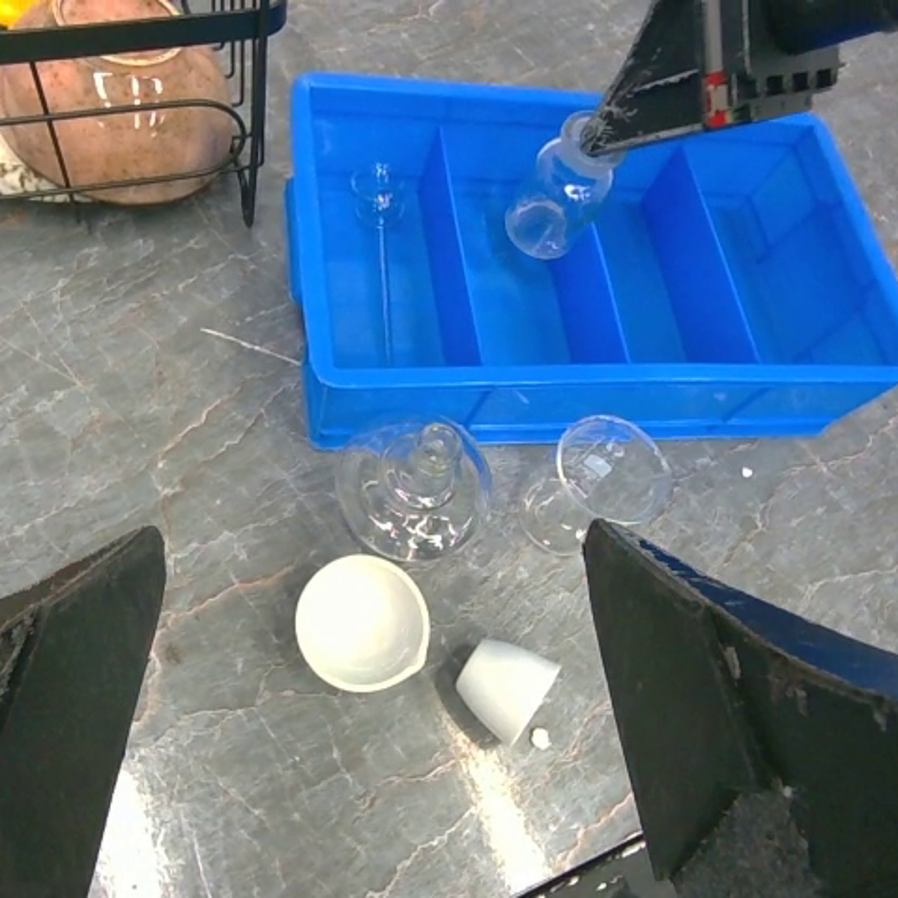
Input: If the arm reached for the image centre instead of the blue divided bin at (728, 304), which way would it need to shift to reach the blue divided bin at (728, 304), left or right?
Output: right
Input: Would a small pan to the left move the blue divided bin at (728, 304) closer to the edge of the picture?
Output: yes
